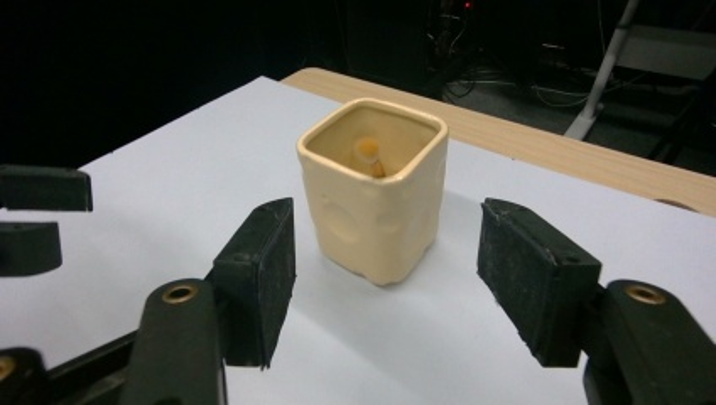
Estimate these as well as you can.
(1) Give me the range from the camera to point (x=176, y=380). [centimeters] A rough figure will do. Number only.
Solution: 5
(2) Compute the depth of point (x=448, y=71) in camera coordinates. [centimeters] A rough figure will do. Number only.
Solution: 178
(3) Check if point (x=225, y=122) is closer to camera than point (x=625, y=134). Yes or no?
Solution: Yes
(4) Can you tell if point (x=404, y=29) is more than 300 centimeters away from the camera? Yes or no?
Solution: No
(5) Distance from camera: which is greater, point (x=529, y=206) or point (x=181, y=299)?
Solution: point (x=529, y=206)
